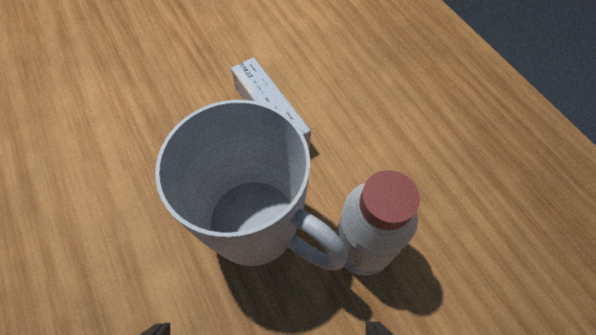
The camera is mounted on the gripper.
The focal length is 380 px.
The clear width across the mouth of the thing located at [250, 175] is 8 centimeters.
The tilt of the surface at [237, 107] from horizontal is 88°.
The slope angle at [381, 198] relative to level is 0°.
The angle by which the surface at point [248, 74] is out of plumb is 90°.
